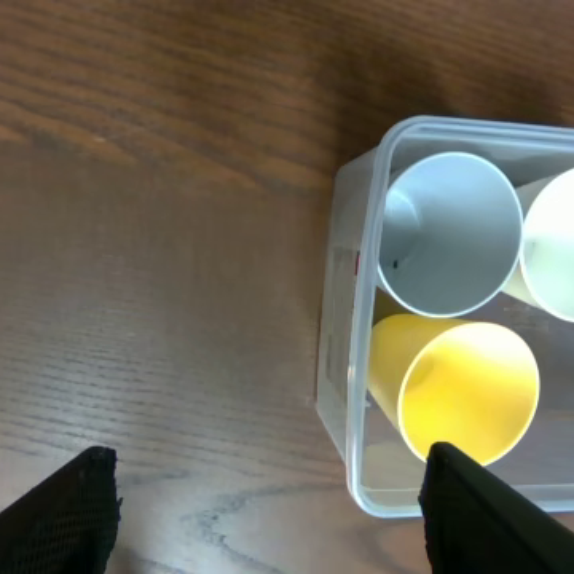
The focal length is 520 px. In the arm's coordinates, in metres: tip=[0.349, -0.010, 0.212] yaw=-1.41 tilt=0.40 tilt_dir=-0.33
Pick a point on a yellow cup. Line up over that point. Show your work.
Yellow cup: at (452, 367)
Going straight down, the gripper lands at: (186, 302)
Gap right in the picture ≈ 0.152 m
Gap up in the picture ≈ -0.035 m
Picture right, in the arm's axes = (cos(yaw), sin(yaw)) = (cos(-1.41), sin(-1.41)) = (0.160, -0.987)
Picture up, in the arm's axes = (-sin(yaw), cos(yaw)) = (0.987, 0.160)
Move = gap right × picture right + gap up × picture up = 0.152 × (0.160, -0.987) + (-0.035) × (0.987, 0.160) = (-0.010, -0.156) m
Target = tip + move = (0.349, -0.010) + (-0.010, -0.156) = (0.339, -0.166) m
Distance to move = √((-0.010)² + (-0.156)²) = 0.156 m
Lined up to begin with (within 0.02 m)? 0.156 ≥ 0.02, so no
